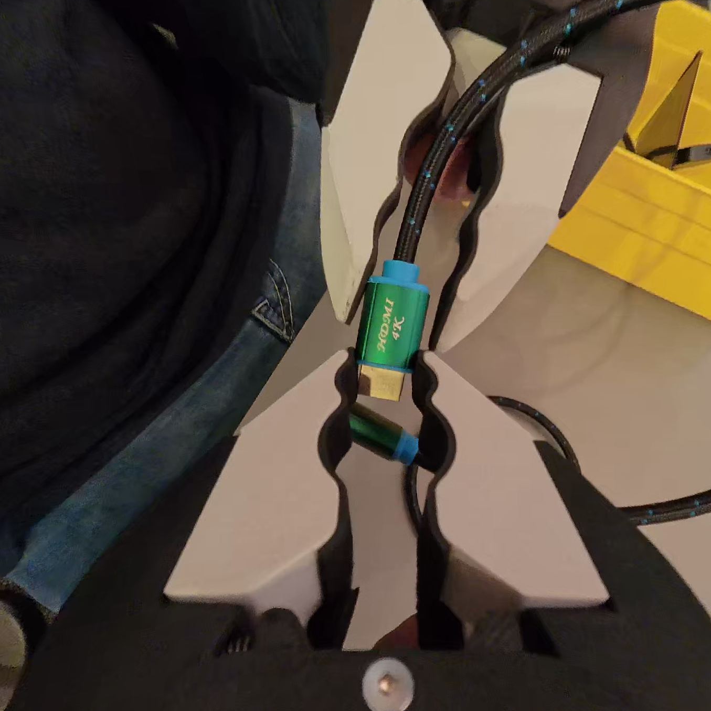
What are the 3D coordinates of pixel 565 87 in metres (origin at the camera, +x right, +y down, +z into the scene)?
(0.063, -0.078, 0.129)

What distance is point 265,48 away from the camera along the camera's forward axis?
269 mm

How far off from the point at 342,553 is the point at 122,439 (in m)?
0.263

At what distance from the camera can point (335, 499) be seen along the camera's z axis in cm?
7.7

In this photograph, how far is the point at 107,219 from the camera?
0.236 m

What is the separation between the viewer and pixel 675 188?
27.4 cm

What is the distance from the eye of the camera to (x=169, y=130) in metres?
0.276

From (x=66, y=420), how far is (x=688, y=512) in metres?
0.285

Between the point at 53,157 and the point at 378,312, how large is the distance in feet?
0.587

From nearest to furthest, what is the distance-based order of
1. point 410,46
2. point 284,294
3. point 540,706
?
point 540,706, point 410,46, point 284,294

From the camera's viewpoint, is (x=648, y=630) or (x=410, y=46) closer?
(x=648, y=630)

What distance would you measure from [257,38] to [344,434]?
261 mm

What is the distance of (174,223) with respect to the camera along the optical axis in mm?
272

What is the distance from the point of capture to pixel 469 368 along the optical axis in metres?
0.310

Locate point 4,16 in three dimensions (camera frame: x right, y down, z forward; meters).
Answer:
(-0.142, -0.137, 0.200)

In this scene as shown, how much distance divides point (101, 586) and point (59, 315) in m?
0.195

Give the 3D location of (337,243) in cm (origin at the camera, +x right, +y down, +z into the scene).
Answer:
(-0.5, -3.3, 13.4)

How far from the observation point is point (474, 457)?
86mm

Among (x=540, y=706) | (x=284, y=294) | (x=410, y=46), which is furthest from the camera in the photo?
(x=284, y=294)

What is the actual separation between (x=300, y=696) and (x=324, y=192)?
0.408 ft

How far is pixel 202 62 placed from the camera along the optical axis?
1.104 ft

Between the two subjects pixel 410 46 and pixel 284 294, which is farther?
pixel 284 294

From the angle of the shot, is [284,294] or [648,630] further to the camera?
[284,294]
